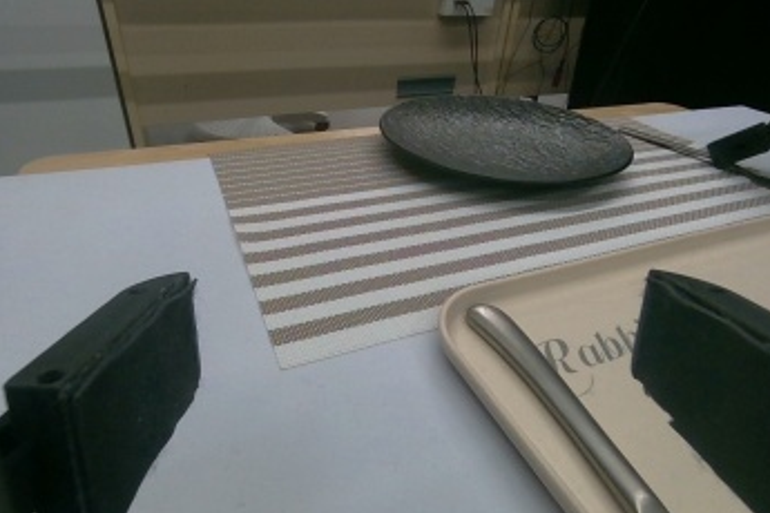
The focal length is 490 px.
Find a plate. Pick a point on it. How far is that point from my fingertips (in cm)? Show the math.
Where the fingertips would meet: at (407, 290), depth ~ 11.2 cm
Plate: at (507, 139), depth ~ 42.9 cm
Ahead = object depth - fingertip depth = 42.9 - 11.2 = 31.7 cm
Right of the fingertips ~ 12.0 cm
Down from the fingertips ~ -11.6 cm
Total distance = sqrt(ahead**2 + right**2 + down**2) = sqrt(31.7**2 + 12.0**2 + (-11.6)**2) = 35.8 cm
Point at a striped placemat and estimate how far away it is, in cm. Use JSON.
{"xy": [369, 235], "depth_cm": 30.0}
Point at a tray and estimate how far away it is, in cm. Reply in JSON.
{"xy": [766, 257], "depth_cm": 29.1}
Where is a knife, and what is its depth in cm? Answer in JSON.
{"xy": [492, 324], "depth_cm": 22.3}
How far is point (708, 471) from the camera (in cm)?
16.8
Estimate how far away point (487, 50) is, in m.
1.571
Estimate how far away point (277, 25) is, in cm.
130.2
